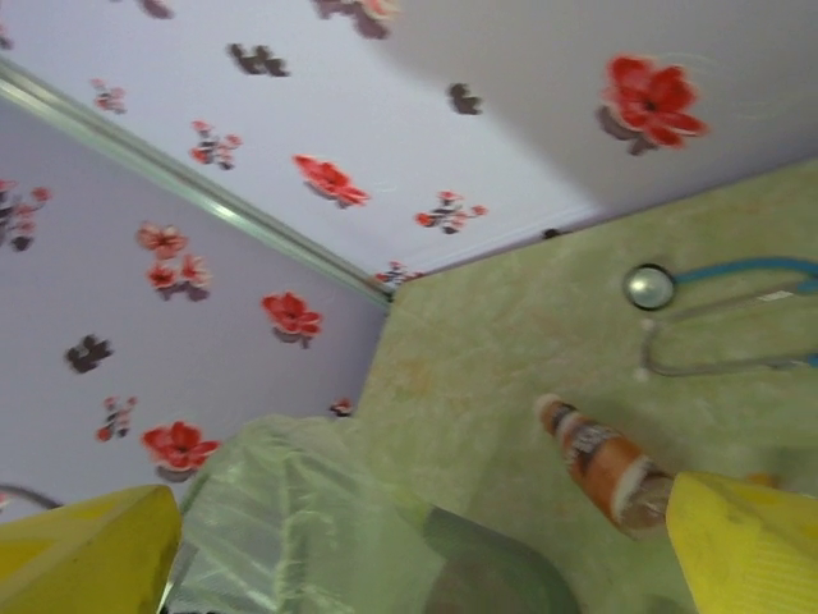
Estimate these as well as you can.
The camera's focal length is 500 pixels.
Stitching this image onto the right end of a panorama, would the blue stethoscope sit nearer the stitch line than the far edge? No
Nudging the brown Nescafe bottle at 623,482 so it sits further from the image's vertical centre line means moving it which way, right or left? Right
